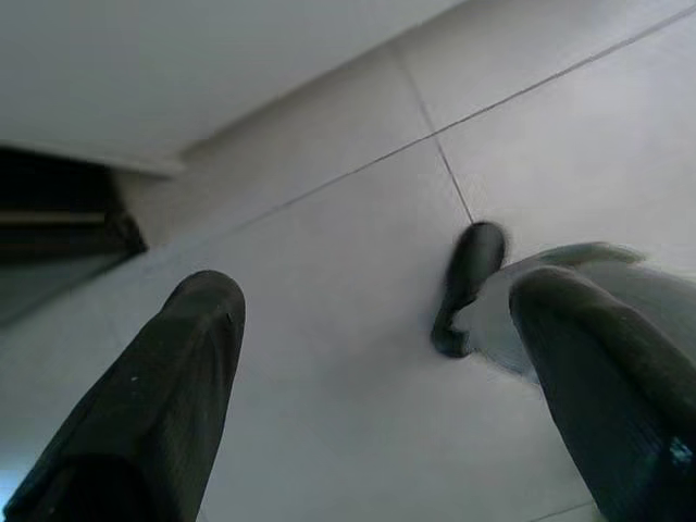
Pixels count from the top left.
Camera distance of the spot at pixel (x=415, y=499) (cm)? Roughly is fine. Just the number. 62
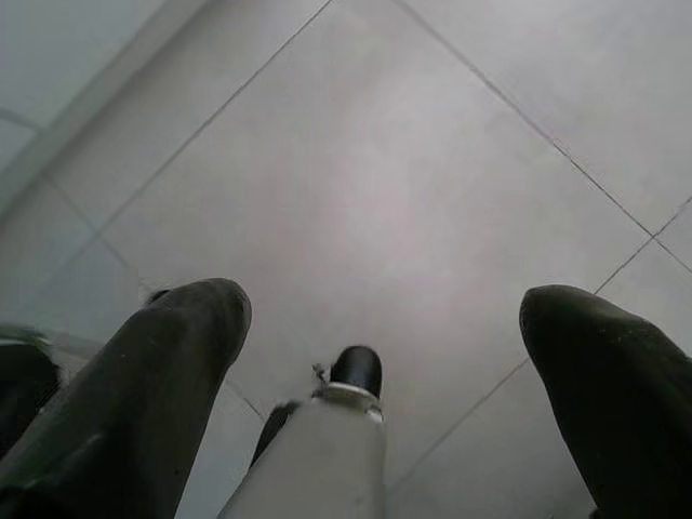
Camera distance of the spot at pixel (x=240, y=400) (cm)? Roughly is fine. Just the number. 60
